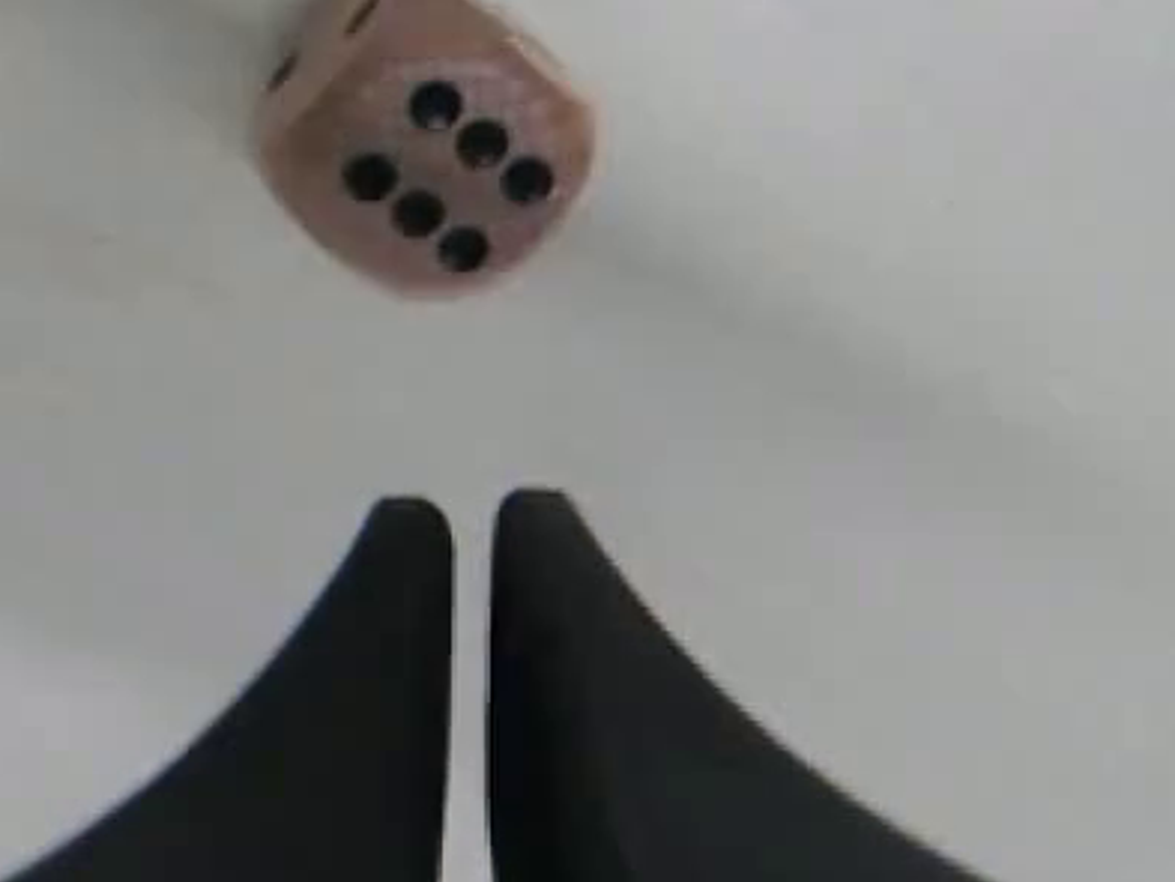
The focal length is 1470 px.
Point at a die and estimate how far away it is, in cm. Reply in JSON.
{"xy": [423, 139], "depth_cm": 14.7}
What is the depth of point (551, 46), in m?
0.175
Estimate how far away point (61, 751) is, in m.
0.206
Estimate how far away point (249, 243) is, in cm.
17.9
